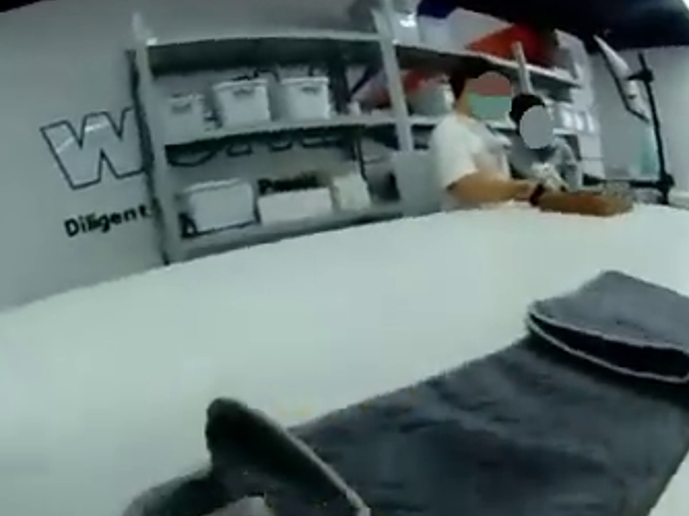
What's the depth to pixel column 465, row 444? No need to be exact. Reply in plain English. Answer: Pixel column 465, row 444 sits 20 cm from the camera.
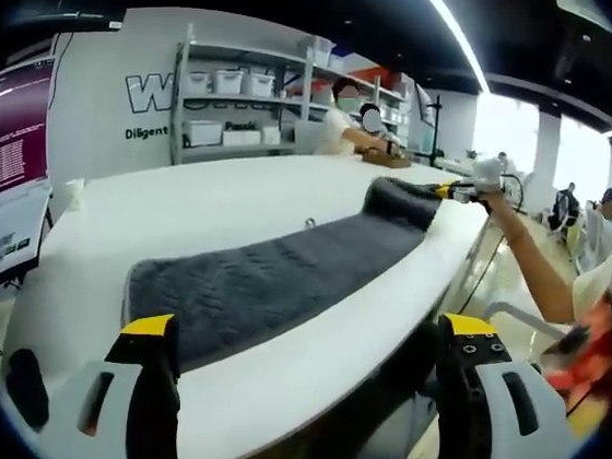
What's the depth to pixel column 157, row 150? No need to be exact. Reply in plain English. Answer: Pixel column 157, row 150 sits 219 cm from the camera.
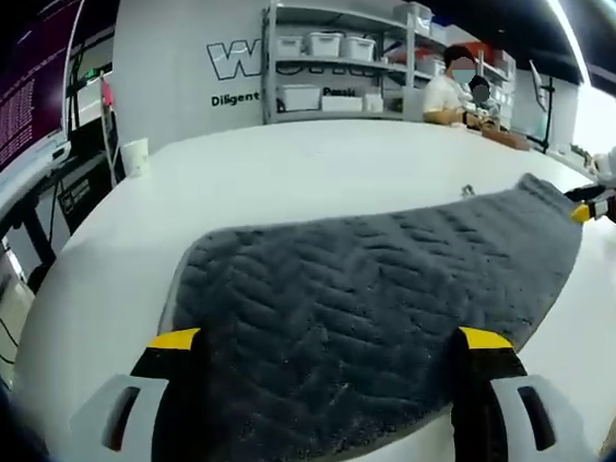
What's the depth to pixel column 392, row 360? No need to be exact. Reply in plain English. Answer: Pixel column 392, row 360 sits 8 cm from the camera.
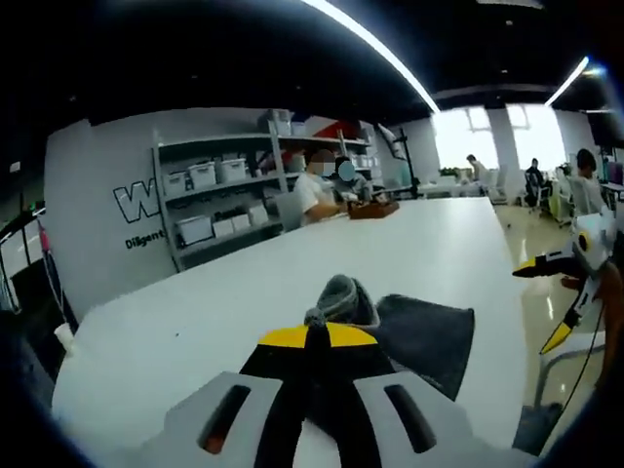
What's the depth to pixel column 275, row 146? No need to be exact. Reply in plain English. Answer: Pixel column 275, row 146 sits 251 cm from the camera.
